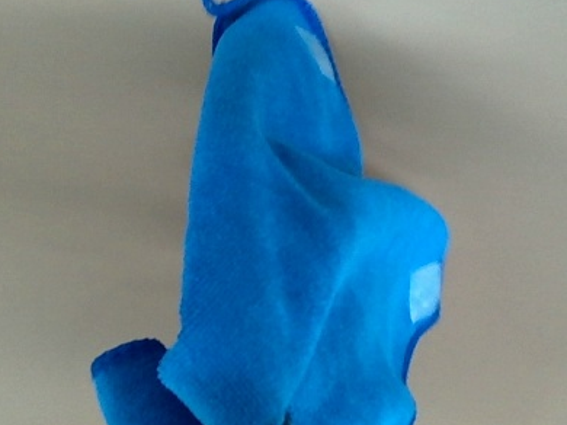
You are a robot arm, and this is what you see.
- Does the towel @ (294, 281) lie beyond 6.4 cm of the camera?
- yes
